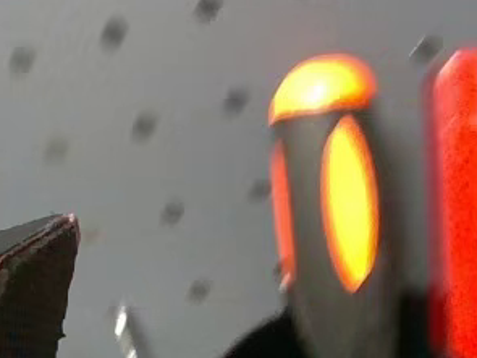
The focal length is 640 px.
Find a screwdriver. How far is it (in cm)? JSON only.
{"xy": [330, 232], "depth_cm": 14.8}
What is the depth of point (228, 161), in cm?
18.9
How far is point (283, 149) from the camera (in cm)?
15.1
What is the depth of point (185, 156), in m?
0.19
